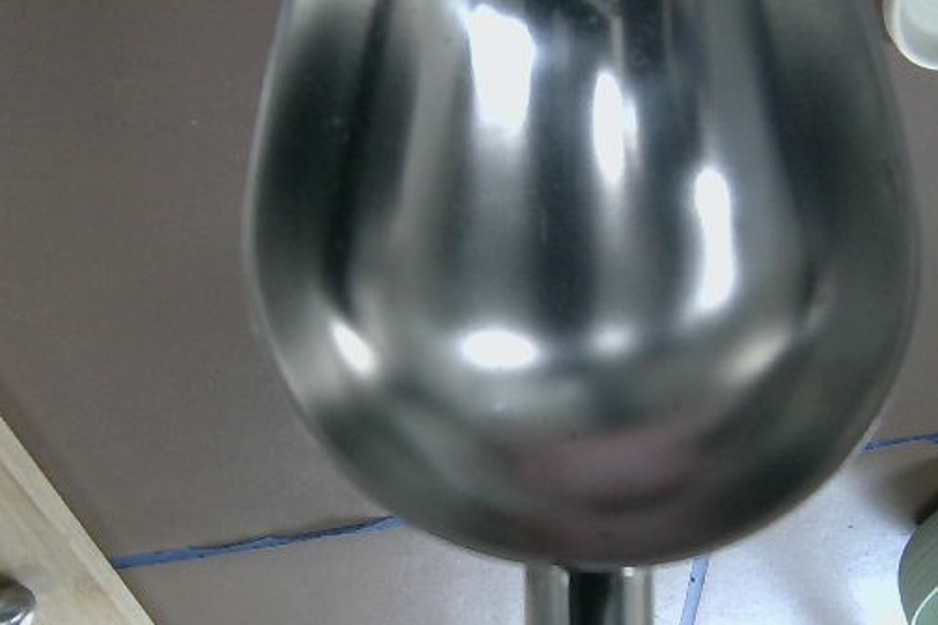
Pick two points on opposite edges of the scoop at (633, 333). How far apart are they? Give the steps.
Real size ≈ 8.7 cm
Opposite edges: (263, 333), (905, 333)
Apparent size = 905 − 263 = 642 px
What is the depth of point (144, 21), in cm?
27.8
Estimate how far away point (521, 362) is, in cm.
10.1
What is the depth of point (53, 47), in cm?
27.8
